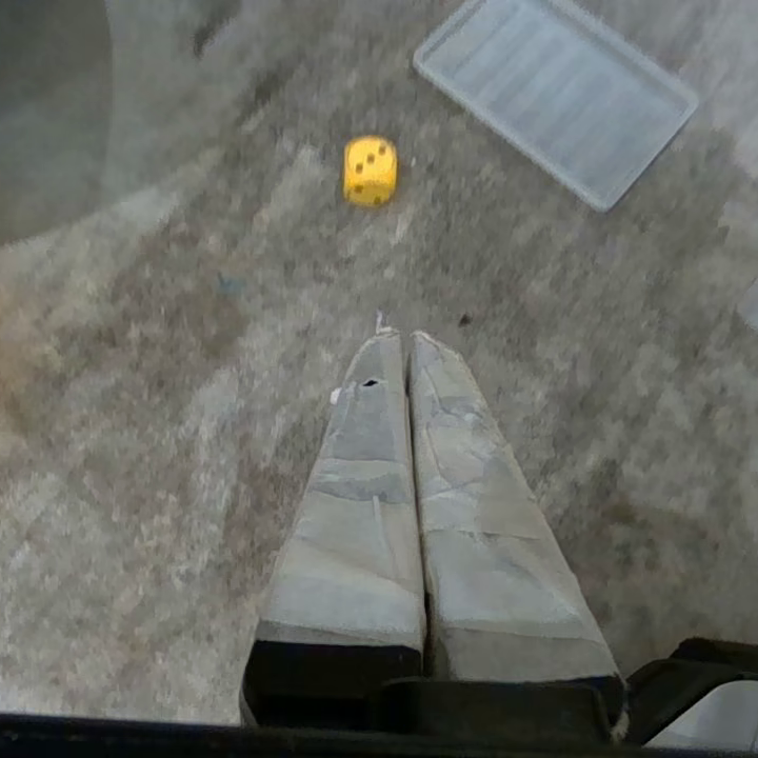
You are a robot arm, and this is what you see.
Camera distance of the yellow die at 370,170? Give it in mm. No need to be exact. Say it as you would aloud.
six hundred forty-eight millimetres

Quick one: is the yellow die at 370,170 under 90 millimetres wide? Answer yes or no.
yes

